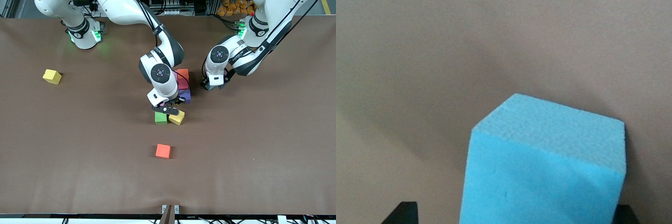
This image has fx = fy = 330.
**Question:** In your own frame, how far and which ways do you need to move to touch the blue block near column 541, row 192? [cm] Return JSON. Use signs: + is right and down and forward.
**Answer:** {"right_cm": 1, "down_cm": -3, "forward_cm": -4}

